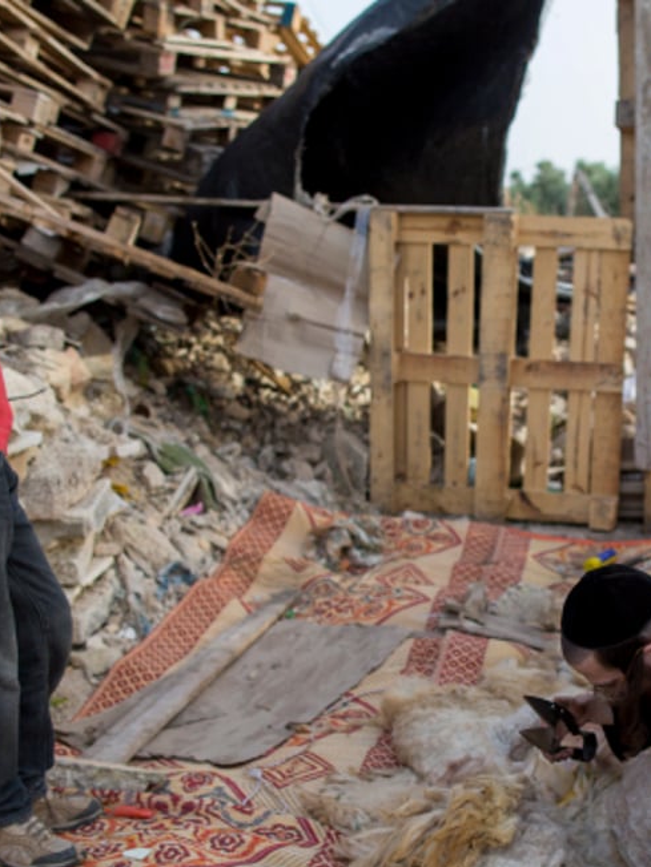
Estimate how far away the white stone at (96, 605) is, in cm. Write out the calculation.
Edges: (119, 578), (72, 636)
Real size ~ 32.7 cm
Apparent size = sqrt((119 - 72)**2 + (636 - 578)**2) = 75 px
Focal length ~ 1230 px
Depth = focal length * real size / apparent size = 1230 * 32.7 / 75 = 536.3 cm
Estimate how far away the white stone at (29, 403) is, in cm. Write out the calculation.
Edges: (16, 370), (16, 430)
Real size ~ 26.4 cm
Apparent size = 430 - 370 = 60 px
Depth = focal length * real size / apparent size = 1230 * 26.4 / 60 = 541.2 cm
